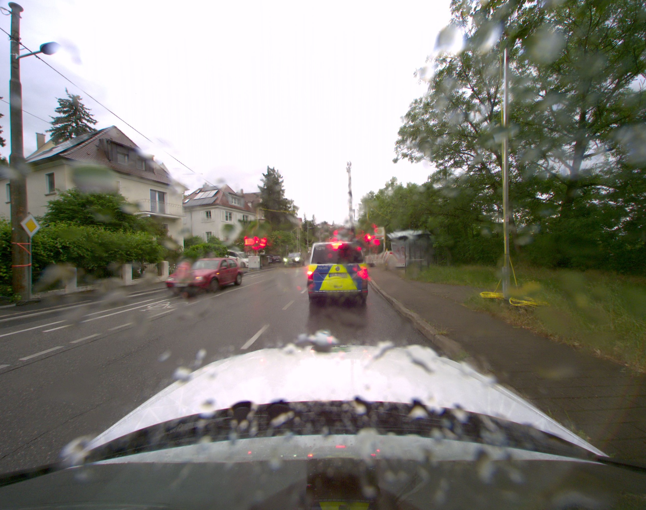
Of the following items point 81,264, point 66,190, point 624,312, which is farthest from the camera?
point 66,190

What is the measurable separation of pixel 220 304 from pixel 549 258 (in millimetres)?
13739

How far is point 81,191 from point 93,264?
6.99m

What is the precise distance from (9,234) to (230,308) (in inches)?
310

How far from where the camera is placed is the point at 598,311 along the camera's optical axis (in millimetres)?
4089

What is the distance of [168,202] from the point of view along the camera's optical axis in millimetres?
23118

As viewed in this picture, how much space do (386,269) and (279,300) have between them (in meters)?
12.4

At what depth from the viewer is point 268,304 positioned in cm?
773

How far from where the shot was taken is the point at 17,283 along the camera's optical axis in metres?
8.14

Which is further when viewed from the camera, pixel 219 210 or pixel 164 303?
pixel 219 210

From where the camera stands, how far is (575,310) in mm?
3905

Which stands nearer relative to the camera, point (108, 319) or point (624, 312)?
point (624, 312)

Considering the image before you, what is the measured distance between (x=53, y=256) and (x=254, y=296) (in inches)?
298

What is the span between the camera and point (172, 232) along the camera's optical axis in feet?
76.9

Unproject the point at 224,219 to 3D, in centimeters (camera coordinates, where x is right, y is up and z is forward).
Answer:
(-1509, 494, 3548)

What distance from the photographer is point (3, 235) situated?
7479mm

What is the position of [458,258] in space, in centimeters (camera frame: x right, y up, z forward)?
(1032, -38, 1911)

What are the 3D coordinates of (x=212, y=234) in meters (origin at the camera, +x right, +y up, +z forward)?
(-16.43, 2.63, 34.64)

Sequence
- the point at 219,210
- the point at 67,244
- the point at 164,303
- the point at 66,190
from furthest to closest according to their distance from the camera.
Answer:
1. the point at 219,210
2. the point at 66,190
3. the point at 67,244
4. the point at 164,303

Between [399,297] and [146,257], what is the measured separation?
12.8 meters

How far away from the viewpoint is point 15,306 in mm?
7032

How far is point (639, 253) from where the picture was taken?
9.14 metres

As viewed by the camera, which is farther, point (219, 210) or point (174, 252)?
point (219, 210)
